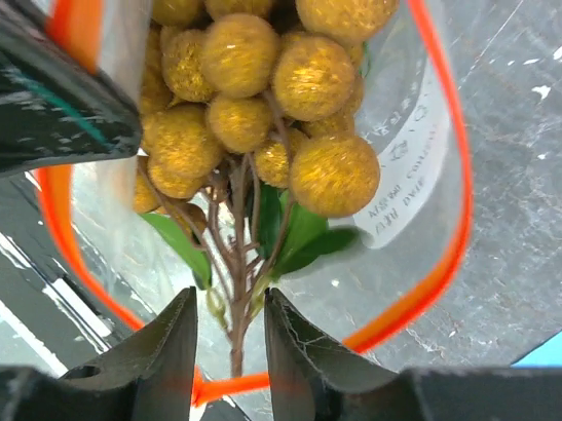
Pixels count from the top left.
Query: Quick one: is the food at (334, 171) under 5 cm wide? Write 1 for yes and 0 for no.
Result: 1
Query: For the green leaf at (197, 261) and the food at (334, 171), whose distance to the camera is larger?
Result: It would be the green leaf.
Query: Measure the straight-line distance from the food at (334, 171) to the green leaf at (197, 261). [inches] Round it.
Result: It comes to 3 in.
